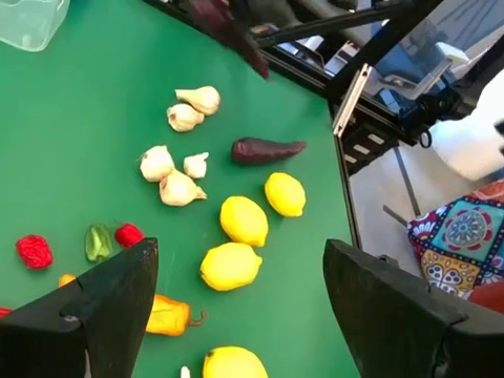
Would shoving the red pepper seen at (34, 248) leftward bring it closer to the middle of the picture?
no
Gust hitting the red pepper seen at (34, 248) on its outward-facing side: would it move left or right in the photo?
right
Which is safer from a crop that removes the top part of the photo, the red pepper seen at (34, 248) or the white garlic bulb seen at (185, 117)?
the red pepper
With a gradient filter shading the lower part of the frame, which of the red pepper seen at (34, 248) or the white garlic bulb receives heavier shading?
the red pepper
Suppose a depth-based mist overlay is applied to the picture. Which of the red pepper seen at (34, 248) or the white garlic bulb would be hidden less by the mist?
the red pepper
